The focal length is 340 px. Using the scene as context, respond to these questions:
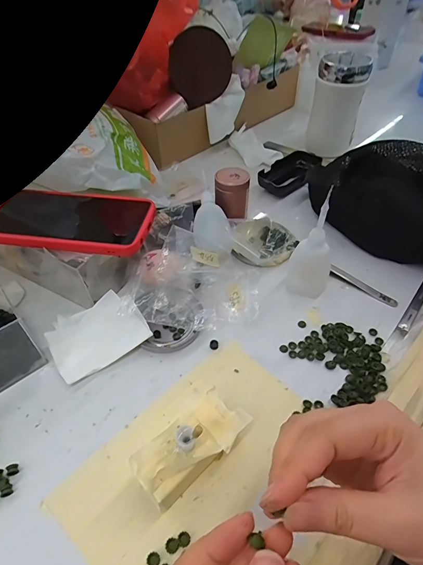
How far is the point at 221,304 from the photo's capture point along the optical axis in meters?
0.368

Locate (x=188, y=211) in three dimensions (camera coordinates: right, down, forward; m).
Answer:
(-0.028, -0.087, 0.422)

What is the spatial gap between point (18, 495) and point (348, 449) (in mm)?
243

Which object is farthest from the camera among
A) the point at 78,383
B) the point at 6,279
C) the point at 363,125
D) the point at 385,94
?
the point at 363,125

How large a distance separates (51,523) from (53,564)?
2.4 centimetres

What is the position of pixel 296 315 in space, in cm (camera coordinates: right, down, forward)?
(9.0, 3.5, 36.1)

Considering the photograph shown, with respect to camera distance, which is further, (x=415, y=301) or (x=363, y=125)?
(x=363, y=125)

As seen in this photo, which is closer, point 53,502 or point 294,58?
point 53,502

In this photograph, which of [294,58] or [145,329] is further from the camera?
[294,58]

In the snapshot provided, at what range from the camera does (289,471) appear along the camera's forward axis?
0.521ft

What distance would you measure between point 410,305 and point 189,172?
1.229ft

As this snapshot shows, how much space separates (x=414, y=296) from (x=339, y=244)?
0.110 meters

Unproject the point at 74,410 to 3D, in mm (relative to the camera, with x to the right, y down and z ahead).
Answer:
(-120, 112, 297)

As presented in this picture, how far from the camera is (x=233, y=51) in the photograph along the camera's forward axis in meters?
0.583

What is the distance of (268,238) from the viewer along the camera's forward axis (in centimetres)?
40.7

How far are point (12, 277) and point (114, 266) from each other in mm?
133

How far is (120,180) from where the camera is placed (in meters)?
0.419

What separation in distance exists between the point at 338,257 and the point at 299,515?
316 mm

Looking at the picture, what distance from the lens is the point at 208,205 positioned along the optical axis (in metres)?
0.419

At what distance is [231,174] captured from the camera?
0.433 m

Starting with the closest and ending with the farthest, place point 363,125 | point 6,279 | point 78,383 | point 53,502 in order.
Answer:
point 53,502, point 78,383, point 6,279, point 363,125

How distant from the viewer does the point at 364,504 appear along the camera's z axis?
16.0cm

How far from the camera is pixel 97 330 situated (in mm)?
342
